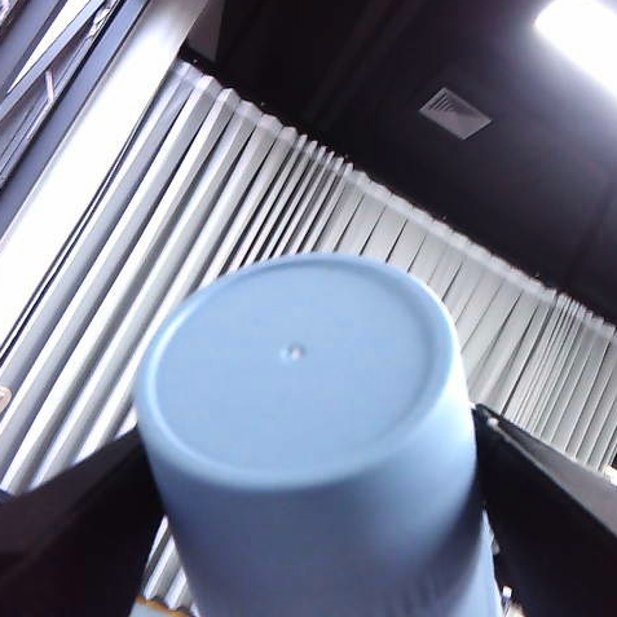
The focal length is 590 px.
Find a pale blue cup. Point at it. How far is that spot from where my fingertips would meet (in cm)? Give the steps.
Where the fingertips would meet: pixel (322, 426), depth ~ 13.3 cm
Pale blue cup: pixel (307, 422), depth ~ 9.0 cm
Ahead = object depth - fingertip depth = 9.0 - 13.3 = -4.3 cm
Right of the fingertips ~ -0.2 cm
Down from the fingertips ~ -0.9 cm
Total distance = sqrt(ahead**2 + right**2 + down**2) = sqrt((-4.3)**2 + (-0.2)**2 + (-0.9)**2) = 4.4 cm
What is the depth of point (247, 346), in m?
0.102
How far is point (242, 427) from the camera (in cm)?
9.0
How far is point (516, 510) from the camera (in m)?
0.107
